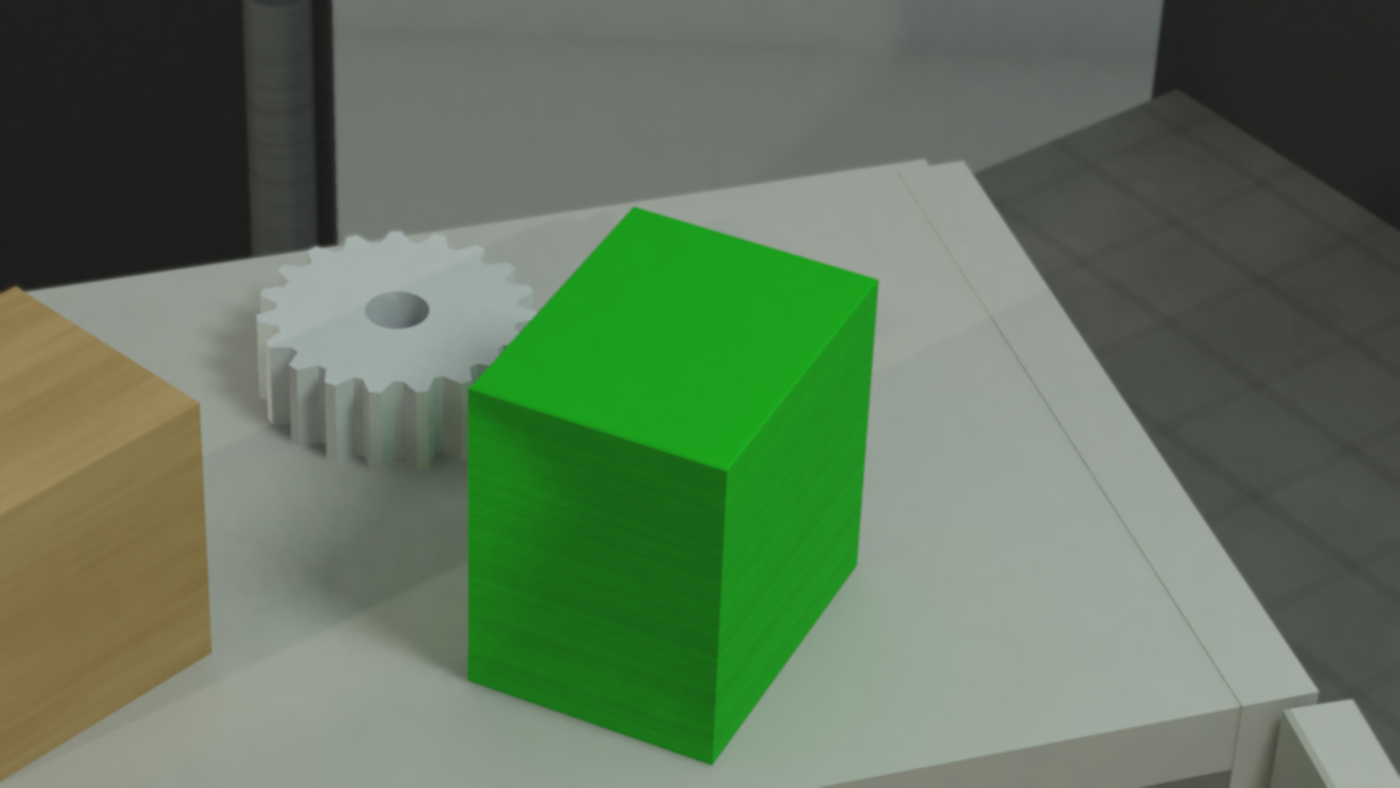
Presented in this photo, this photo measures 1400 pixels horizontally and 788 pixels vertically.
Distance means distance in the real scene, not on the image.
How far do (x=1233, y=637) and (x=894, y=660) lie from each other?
6.5cm

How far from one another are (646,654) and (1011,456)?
0.384 ft

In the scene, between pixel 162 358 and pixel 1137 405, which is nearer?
pixel 162 358

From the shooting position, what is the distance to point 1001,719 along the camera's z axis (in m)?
0.730

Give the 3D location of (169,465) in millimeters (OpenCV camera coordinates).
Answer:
(-94, 13, 704)

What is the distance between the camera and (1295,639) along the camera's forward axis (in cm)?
116.1

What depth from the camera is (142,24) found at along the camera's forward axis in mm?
1610

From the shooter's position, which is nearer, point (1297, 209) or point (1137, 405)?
point (1137, 405)

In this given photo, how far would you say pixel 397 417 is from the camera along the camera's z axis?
0.781 metres

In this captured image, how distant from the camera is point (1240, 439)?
4.062 feet

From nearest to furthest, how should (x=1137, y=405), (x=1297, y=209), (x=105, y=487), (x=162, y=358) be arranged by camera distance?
(x=105, y=487) < (x=162, y=358) < (x=1137, y=405) < (x=1297, y=209)

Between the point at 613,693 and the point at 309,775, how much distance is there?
0.056m

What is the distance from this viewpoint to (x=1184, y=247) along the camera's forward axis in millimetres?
1323

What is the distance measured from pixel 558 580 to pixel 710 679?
3.2 centimetres

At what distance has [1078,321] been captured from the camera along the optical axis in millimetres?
1286

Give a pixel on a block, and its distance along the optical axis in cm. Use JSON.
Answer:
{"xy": [667, 481], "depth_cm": 68.4}

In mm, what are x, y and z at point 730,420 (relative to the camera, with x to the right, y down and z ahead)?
(5, 5, 688)

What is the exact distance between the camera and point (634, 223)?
0.736 meters
